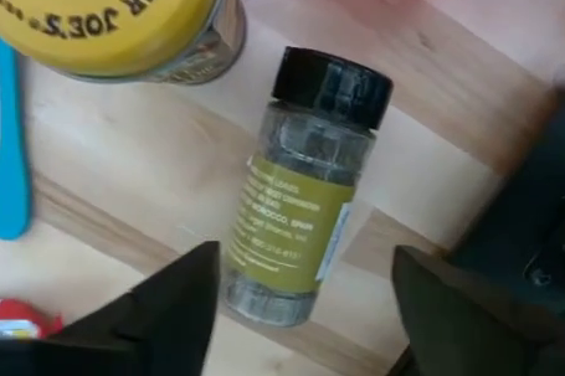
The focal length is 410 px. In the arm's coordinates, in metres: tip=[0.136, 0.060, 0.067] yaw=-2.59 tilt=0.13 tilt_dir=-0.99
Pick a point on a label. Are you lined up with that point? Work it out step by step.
Label: at (286, 226)
Going straight down, the gripper lands at: (304, 230)
Offset right in the picture ≈ -0.007 m
Offset up in the picture ≈ 0.001 m
Picture right, in the arm's axes = (cos(yaw), sin(yaw)) = (cos(-2.59), sin(-2.59)) = (-0.852, -0.524)
Picture up, in the arm's axes = (-sin(yaw), cos(yaw)) = (0.524, -0.852)
Move = offset right × picture right + offset up × picture up = -0.007 × (-0.852, -0.524) + 0.001 × (0.524, -0.852) = (0.006, 0.003) m
New position = tip + move = (0.136, 0.060) + (0.006, 0.003) = (0.142, 0.063) m
Distance to move = √(0.006² + 0.003²) = 0.007 m
Lined up (within 0.02 m)? 0.007 < 0.02, so yes
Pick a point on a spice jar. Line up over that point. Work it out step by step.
Spice jar: at (327, 108)
Going straight down, the gripper lands at: (304, 230)
Offset right in the picture ≈ 0.006 m
Offset up in the picture ≈ 0.040 m
Picture right, in the arm's axes = (cos(yaw), sin(yaw)) = (cos(-2.59), sin(-2.59)) = (-0.852, -0.524)
Picture up, in the arm's axes = (-sin(yaw), cos(yaw)) = (0.524, -0.852)
Move = offset right × picture right + offset up × picture up = 0.006 × (-0.852, -0.524) + 0.040 × (0.524, -0.852) = (0.016, -0.037) m
New position = tip + move = (0.136, 0.060) + (0.016, -0.037) = (0.152, 0.023) m
Distance to move = √(0.016² + (-0.037)²) = 0.040 m
Already lined up (within 0.02 m)? 0.040 ≥ 0.02, so no
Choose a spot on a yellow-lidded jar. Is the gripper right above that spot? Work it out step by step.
Yellow-lidded jar: at (119, 22)
Going straight down, the gripper lands at: (304, 230)
Offset right in the picture ≈ -0.036 m
Offset up in the picture ≈ 0.055 m
Picture right, in the arm's axes = (cos(yaw), sin(yaw)) = (cos(-2.59), sin(-2.59)) = (-0.852, -0.524)
Picture up, in the arm's axes = (-sin(yaw), cos(yaw)) = (0.524, -0.852)
Move = offset right × picture right + offset up × picture up = -0.036 × (-0.852, -0.524) + 0.055 × (0.524, -0.852) = (0.059, -0.028) m
New position = tip + move = (0.136, 0.060) + (0.059, -0.028) = (0.195, 0.032) m
Distance to move = √(0.059² + (-0.028)²) = 0.065 m
Lined up (within 0.02 m)? 0.065 ≥ 0.02, so no
